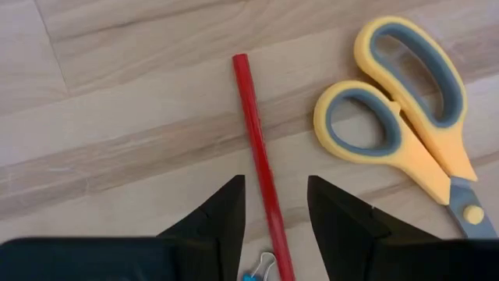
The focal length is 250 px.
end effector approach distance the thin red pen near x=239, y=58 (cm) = 3.0
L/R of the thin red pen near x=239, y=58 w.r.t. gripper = left
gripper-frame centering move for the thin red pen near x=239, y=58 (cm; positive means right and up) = (-1.6, 5.0)
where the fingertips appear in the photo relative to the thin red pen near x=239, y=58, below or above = below
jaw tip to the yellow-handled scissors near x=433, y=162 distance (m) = 0.086
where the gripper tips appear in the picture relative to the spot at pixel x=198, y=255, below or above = above
